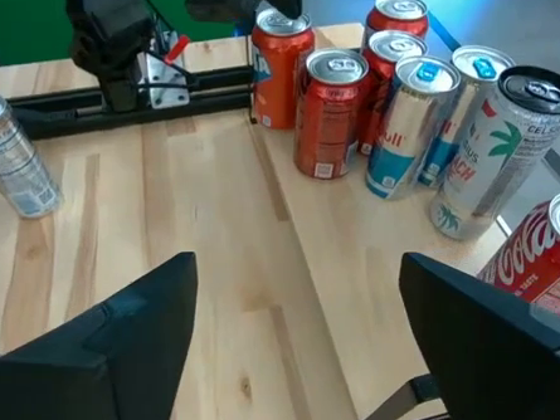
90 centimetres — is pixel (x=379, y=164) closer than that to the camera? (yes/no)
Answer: yes
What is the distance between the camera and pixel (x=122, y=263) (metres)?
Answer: 0.421 metres
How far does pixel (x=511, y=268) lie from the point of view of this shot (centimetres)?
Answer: 28.5 centimetres
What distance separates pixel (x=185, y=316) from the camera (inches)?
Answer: 3.6 inches
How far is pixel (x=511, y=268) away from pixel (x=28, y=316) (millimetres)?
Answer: 417 millimetres
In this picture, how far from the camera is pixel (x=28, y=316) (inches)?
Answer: 15.1 inches
